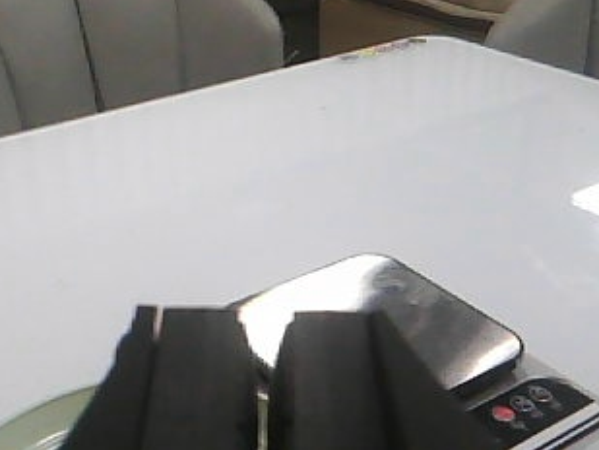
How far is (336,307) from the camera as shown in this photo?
584 millimetres

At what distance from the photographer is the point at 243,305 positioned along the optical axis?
58.6cm

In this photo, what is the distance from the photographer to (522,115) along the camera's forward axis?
967 mm

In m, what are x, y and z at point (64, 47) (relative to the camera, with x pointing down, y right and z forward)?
(-0.237, -0.314, 1.251)

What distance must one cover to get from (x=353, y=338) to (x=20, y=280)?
61.5 centimetres

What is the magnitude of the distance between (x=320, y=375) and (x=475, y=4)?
1.745 meters

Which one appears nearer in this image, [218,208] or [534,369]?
[534,369]

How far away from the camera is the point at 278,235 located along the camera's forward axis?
0.747 meters

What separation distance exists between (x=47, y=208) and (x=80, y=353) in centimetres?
21.8

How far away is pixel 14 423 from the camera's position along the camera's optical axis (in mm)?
505

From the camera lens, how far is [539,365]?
558 millimetres

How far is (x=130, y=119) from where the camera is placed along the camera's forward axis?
38.27 inches

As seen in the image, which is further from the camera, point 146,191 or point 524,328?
point 146,191

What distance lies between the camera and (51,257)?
0.719m

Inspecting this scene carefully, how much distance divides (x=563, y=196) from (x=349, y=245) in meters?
0.198

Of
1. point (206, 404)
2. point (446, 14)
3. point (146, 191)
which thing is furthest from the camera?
point (446, 14)

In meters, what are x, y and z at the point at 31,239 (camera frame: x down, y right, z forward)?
(0.011, -0.210, 0.744)

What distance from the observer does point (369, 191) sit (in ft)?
2.677

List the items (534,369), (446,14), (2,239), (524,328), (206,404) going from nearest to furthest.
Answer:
(206,404) < (534,369) < (524,328) < (2,239) < (446,14)

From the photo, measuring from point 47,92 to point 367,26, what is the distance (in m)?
0.914

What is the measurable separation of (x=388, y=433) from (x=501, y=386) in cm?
46.0

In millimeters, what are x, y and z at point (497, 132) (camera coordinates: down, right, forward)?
(-90, 192, 926)

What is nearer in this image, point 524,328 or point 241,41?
point 524,328
